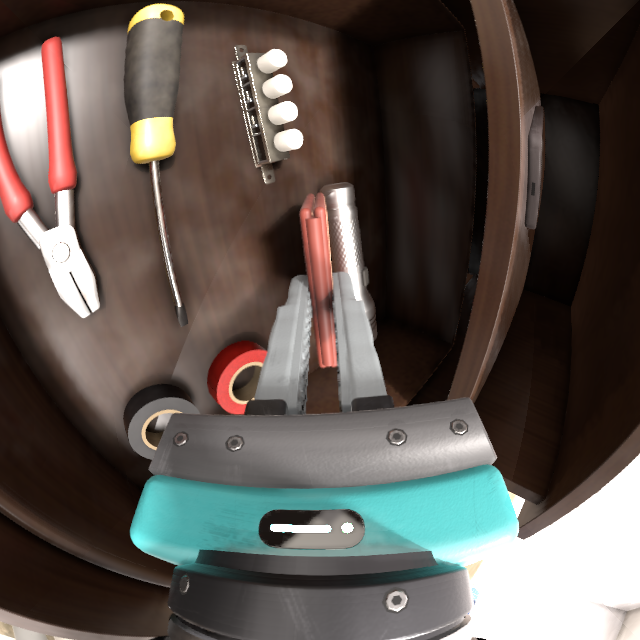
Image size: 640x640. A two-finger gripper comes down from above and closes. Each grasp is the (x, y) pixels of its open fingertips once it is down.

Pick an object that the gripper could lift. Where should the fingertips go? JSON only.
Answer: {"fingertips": [[102, 158], [194, 84]]}

